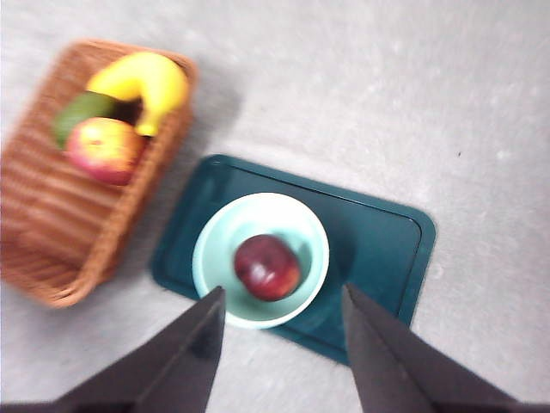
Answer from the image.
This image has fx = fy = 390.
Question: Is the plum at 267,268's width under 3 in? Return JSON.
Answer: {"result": true}

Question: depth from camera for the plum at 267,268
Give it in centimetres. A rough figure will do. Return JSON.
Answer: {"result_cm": 33}

